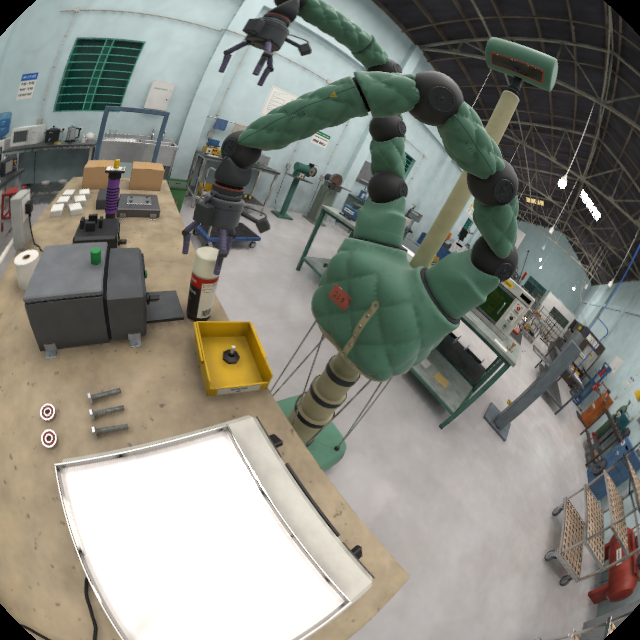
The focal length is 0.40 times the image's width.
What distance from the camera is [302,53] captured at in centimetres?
33.1

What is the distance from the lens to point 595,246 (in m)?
7.347

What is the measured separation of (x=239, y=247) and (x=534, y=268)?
72.303 feet

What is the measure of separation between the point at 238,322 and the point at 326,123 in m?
0.445

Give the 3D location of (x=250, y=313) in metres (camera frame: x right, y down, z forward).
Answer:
(-0.571, -0.053, 2.068)

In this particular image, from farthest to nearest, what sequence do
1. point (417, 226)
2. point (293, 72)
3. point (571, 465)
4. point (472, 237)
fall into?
point (472, 237) → point (417, 226) → point (293, 72) → point (571, 465)

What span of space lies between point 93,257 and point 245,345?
39.8 centimetres

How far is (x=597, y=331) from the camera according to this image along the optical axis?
6788 millimetres

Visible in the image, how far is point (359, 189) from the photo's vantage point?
235.57 inches

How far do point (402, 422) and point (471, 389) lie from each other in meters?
0.975

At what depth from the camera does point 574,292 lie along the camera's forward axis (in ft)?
42.082

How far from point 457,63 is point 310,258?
6779mm

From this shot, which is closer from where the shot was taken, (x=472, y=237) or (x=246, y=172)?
(x=246, y=172)

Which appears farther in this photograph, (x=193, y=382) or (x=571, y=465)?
(x=571, y=465)

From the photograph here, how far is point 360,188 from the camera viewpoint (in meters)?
5.976

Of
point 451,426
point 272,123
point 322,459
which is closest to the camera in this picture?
point 272,123

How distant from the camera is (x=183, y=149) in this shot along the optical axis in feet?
9.906

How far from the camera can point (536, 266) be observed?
15065 mm

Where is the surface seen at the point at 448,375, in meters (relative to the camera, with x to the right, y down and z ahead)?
(1.229, 0.531, 2.218)

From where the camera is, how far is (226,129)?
3301 millimetres

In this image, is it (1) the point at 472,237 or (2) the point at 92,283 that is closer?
(2) the point at 92,283

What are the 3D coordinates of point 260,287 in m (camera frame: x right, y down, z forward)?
(-0.575, -0.314, 2.436)

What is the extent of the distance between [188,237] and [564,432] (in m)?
5.859
